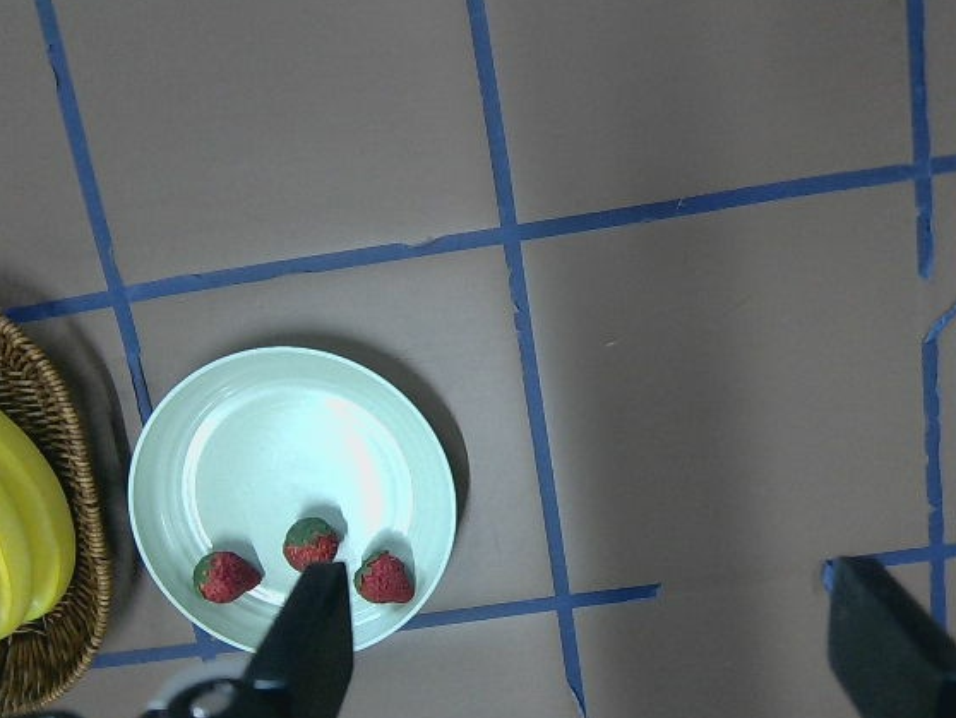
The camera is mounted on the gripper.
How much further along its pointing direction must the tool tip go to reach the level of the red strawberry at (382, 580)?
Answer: 11.6 in.
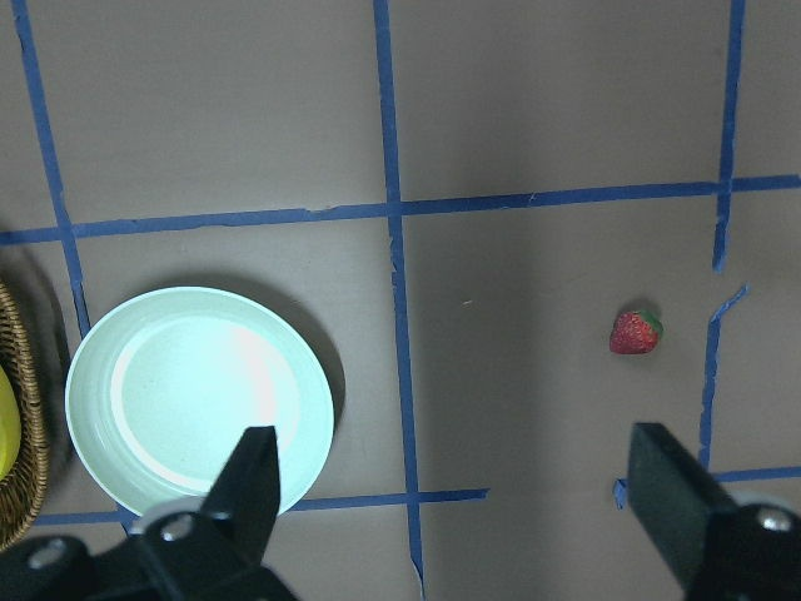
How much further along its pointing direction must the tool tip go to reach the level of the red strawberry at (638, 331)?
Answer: 10.2 in.
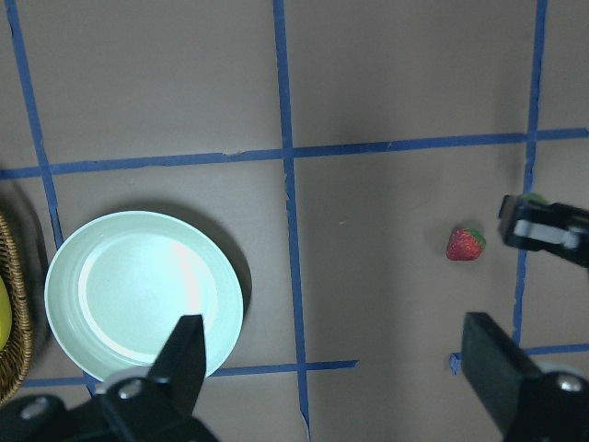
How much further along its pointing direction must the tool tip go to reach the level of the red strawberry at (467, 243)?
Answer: 10.1 in.
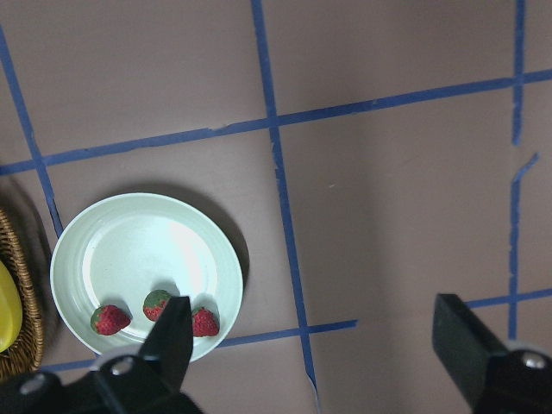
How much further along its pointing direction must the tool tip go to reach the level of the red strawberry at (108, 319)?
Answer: 9.2 in.
